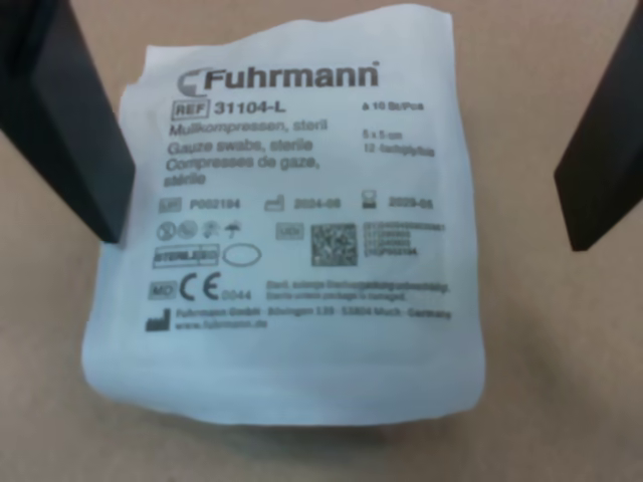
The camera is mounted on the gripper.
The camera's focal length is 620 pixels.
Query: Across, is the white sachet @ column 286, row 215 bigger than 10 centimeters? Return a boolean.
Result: false
